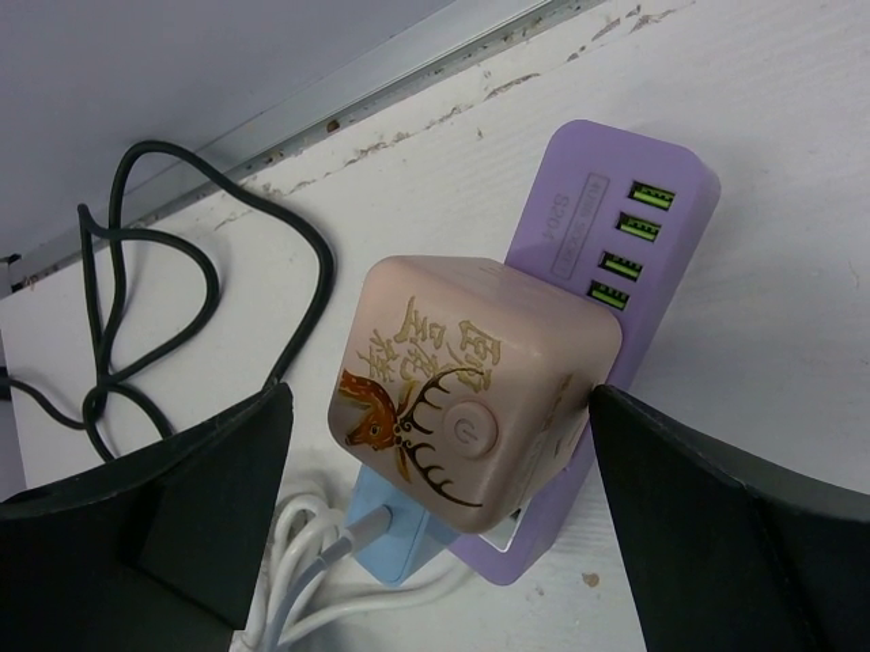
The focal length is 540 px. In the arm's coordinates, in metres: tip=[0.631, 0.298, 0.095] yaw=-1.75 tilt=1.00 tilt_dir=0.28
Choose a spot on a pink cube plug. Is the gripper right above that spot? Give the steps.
Pink cube plug: at (468, 395)
Going straight down, the gripper lands at: (440, 398)
Gap right in the picture: about 0.021 m
Gap up in the picture: about 0.004 m
Picture right, in the arm's axes = (cos(yaw), sin(yaw)) = (cos(-1.75), sin(-1.75)) = (-0.178, -0.984)
Picture up, in the arm's axes = (-sin(yaw), cos(yaw)) = (0.984, -0.178)
Move = gap right * picture right + gap up * picture up = 0.021 * (-0.178, -0.984) + 0.004 * (0.984, -0.178) = (0.000, -0.021) m
Goal = tip + move = (0.631, 0.298) + (0.000, -0.021) = (0.631, 0.277) m
Length of the move = sqrt(0.000^2 + (-0.021)^2) = 0.021 m
Lined up (within 0.02 m)? 0.021 >= 0.02, so no
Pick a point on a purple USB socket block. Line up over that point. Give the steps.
Purple USB socket block: at (617, 231)
Going straight down, the gripper lands at: (440, 398)
Gap right in the picture: about 0.037 m
Gap up in the picture: about 0.047 m
Picture right, in the arm's axes = (cos(yaw), sin(yaw)) = (cos(-1.75), sin(-1.75)) = (-0.178, -0.984)
Picture up, in the arm's axes = (-sin(yaw), cos(yaw)) = (0.984, -0.178)
Move = gap right * picture right + gap up * picture up = 0.037 * (-0.178, -0.984) + 0.047 * (0.984, -0.178) = (0.040, -0.045) m
Goal = tip + move = (0.631, 0.298) + (0.040, -0.045) = (0.671, 0.253) m
Length of the move = sqrt(0.040^2 + (-0.045)^2) = 0.060 m
Already lined up (within 0.02 m)? 0.060 >= 0.02, so no
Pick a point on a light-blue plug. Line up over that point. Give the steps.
Light-blue plug: at (388, 537)
Going straight down, the gripper lands at: (440, 398)
Gap right in the picture: about -0.019 m
Gap up in the picture: about -0.044 m
Picture right, in the arm's axes = (cos(yaw), sin(yaw)) = (cos(-1.75), sin(-1.75)) = (-0.178, -0.984)
Picture up, in the arm's axes = (-sin(yaw), cos(yaw)) = (0.984, -0.178)
Move = gap right * picture right + gap up * picture up = -0.019 * (-0.178, -0.984) + (-0.044) * (0.984, -0.178) = (-0.040, 0.027) m
Goal = tip + move = (0.631, 0.298) + (-0.040, 0.027) = (0.591, 0.325) m
Length of the move = sqrt((-0.040)^2 + 0.027^2) = 0.048 m
Already lined up (within 0.02 m)? 0.048 >= 0.02, so no
